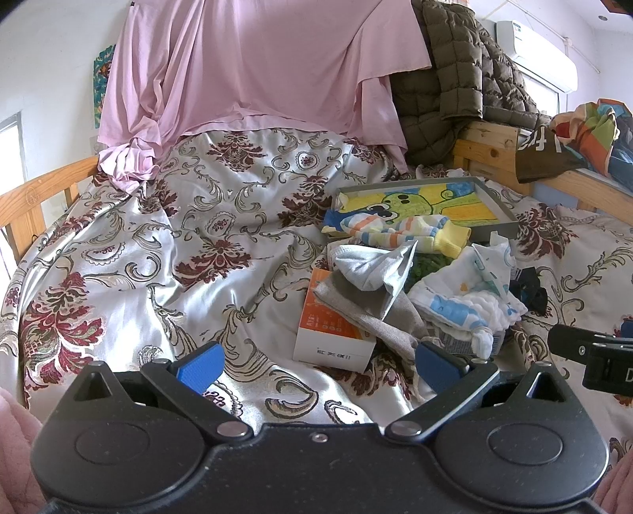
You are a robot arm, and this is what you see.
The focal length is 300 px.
The distance from the camera to point (475, 318) comes out to 27.5 centimetres.
Depth comparison of point (237, 220) and point (298, 336): the farther is point (237, 220).
The estimated depth of point (347, 334) from the camera is 27.8 centimetres.
